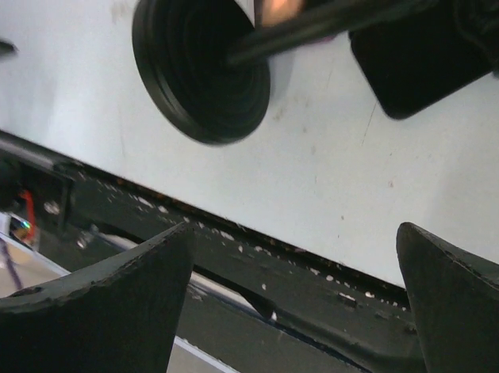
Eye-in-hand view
Question: Along the approach direction, how far must the gripper still advance to reach the phone located at [425, 67]?
Options: 0.13 m | 0.21 m
Answer: 0.13 m

Question: The phone located at [425, 67] sits on which side of the fingers, left or right?
Options: right | left
Answer: right

